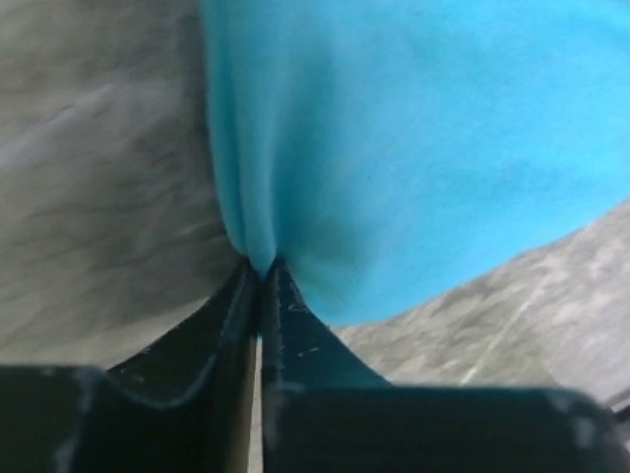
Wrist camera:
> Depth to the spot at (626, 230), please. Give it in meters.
I'd estimate 0.272 meters.
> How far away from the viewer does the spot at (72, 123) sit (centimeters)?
10.1 centimeters, roughly.
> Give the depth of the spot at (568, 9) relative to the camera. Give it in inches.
The depth is 5.5 inches.
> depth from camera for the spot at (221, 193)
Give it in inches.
5.0 inches.
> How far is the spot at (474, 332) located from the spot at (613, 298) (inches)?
4.6 inches or so.
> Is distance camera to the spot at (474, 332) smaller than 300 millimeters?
Yes
